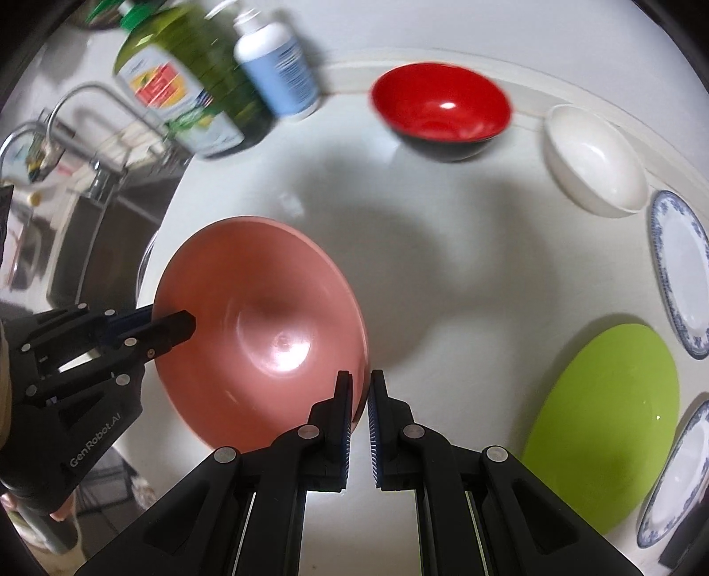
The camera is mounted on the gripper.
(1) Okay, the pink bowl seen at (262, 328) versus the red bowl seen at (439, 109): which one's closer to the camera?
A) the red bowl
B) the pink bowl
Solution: B
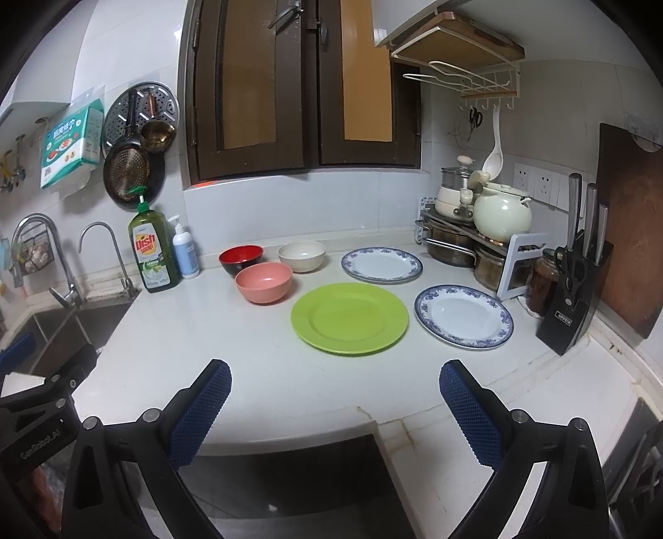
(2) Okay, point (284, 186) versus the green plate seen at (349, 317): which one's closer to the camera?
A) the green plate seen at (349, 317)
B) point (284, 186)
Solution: A
